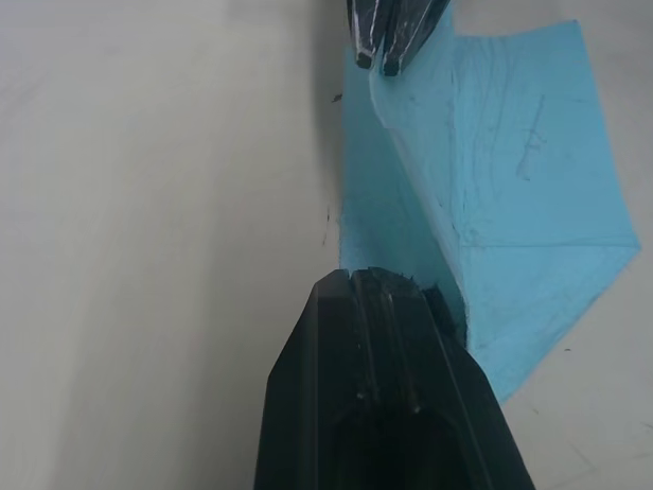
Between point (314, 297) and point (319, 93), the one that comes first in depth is point (314, 297).
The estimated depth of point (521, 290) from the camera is 9.4 cm.
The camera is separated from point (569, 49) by 13.7 cm.
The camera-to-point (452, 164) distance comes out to 10.6 cm.
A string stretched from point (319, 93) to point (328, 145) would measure 2.2 cm.
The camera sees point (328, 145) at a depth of 12.5 cm.
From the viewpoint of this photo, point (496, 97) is 12.0 cm away.
